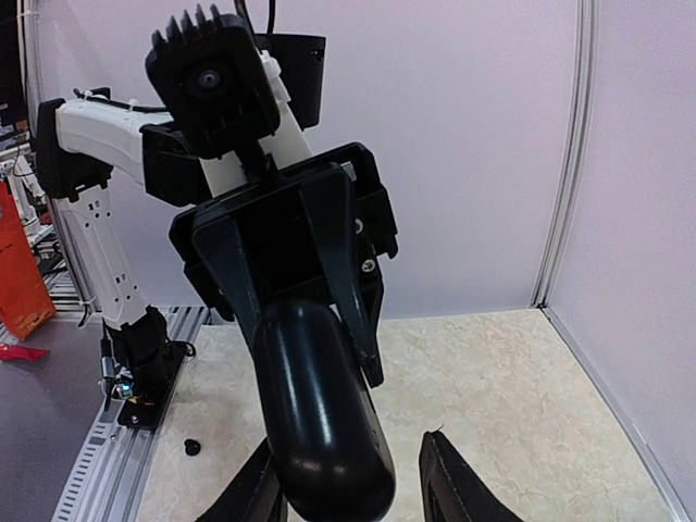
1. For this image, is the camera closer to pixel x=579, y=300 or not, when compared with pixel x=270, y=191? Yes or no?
No
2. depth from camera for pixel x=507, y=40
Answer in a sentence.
It's 52 cm away.
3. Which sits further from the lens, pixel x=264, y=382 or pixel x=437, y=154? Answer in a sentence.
Pixel x=437, y=154 sits farther back.
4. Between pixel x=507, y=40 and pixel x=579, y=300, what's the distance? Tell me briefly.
approx 50 cm
